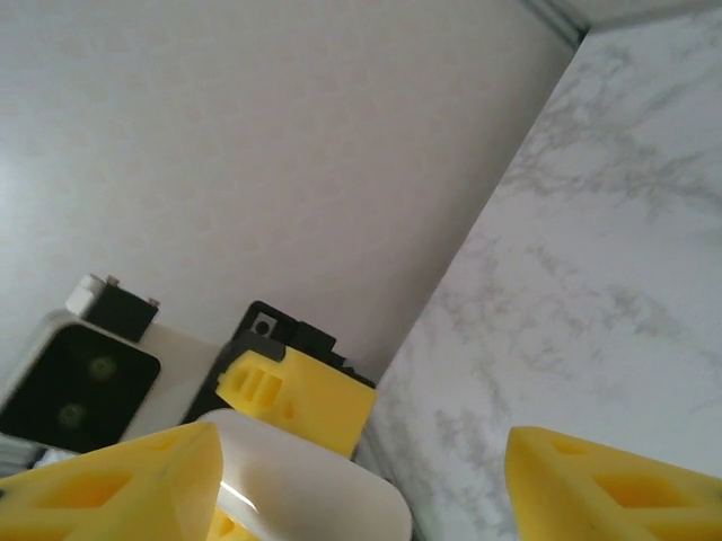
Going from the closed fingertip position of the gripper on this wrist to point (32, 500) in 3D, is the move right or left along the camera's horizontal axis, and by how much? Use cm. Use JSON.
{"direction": "left", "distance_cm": 4.7}

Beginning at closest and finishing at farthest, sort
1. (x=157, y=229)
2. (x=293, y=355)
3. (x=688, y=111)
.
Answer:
(x=293, y=355) < (x=688, y=111) < (x=157, y=229)

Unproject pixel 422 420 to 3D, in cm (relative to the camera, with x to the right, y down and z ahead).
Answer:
(8.7, 22.0, 64.2)

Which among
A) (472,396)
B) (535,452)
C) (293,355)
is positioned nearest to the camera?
(535,452)

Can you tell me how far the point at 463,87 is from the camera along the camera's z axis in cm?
71.6

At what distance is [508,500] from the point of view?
1.547ft

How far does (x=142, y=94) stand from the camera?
58.0 cm

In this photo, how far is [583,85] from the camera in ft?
2.072

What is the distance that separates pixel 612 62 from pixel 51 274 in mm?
836

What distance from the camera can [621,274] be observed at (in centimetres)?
46.4

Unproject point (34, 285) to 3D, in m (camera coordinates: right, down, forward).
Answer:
(-0.461, 0.021, 0.613)

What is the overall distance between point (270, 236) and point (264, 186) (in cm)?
7.8

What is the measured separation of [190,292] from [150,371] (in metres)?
0.547

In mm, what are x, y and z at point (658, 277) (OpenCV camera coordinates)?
(290, 7, 429)

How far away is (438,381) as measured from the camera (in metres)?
0.648

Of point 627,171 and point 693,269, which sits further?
point 627,171

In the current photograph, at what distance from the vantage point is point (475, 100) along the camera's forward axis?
0.730 meters

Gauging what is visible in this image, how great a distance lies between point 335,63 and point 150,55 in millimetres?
250

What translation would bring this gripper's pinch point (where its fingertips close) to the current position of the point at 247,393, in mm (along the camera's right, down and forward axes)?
(-39, 5, 53)

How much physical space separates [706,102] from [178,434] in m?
0.585

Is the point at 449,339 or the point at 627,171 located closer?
the point at 627,171

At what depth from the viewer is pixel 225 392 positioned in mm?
155

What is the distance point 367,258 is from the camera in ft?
2.497

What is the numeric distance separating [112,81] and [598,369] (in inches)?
26.44

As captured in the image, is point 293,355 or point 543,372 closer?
point 293,355

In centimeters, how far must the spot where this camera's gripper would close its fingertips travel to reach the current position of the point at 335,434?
4.3

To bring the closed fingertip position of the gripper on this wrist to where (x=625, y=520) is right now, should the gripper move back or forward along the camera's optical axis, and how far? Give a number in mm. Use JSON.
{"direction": "back", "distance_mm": 37}
